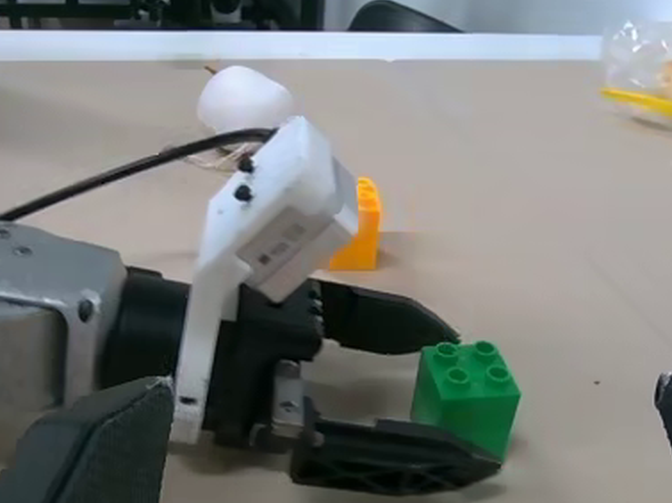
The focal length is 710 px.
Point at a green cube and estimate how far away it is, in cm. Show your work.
Position in the image: (467, 393)
Opposite edges: (417, 380), (517, 405)
Size in the image = √((517 − 417)² + (405 − 380)²) = 103 px
Real size ≈ 3.9 cm
Distance from the camera = focal length × real size / size in the image = 710 × 3.9 / 103 = 26.9 cm
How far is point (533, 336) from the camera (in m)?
0.347
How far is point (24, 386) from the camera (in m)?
0.219
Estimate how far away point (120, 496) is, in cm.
8.0
